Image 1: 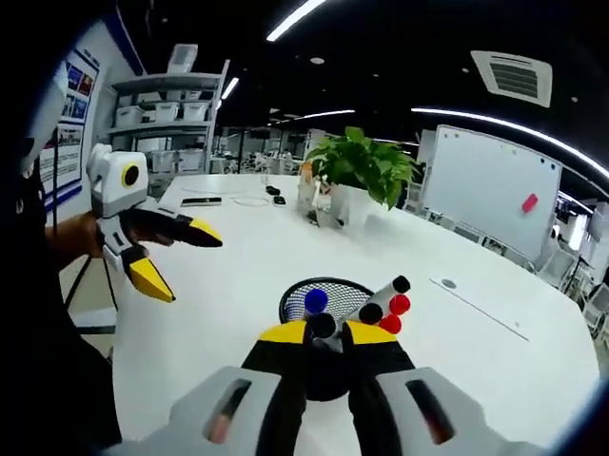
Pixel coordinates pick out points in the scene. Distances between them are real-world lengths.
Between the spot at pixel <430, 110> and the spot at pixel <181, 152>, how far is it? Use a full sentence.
The real-world distance between the spot at pixel <181, 152> and the spot at pixel <430, 110> is approximately 468.3 cm.

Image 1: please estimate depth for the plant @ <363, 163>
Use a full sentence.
The z-distance from the camera to the plant @ <363, 163> is 57.5 cm.

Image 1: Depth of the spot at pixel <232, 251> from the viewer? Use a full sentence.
The distance from the camera to the spot at pixel <232, 251> comes out to 41.1 cm.

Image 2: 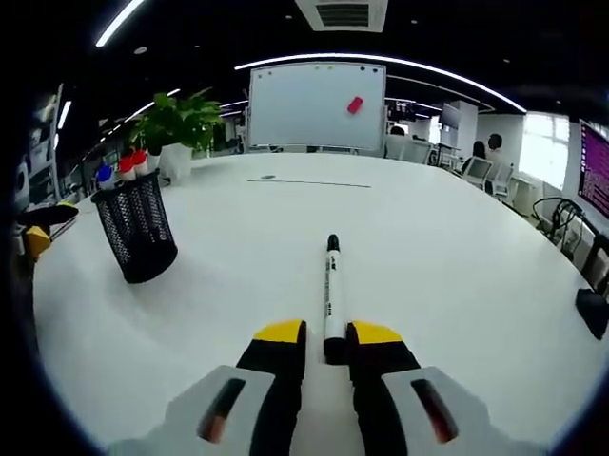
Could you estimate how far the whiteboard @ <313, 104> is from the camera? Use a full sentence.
The distance between the lens and the whiteboard @ <313, 104> is 113.9 cm.

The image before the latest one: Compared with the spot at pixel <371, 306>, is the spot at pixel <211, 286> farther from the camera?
yes

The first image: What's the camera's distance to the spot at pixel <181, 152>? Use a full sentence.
Measured from the camera, the spot at pixel <181, 152> is 178.2 cm away.

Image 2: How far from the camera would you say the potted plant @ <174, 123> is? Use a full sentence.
The distance from the camera to the potted plant @ <174, 123> is 45.2 cm.

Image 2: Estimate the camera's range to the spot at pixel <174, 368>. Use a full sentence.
The estimated depth of the spot at pixel <174, 368> from the camera is 8.1 cm.

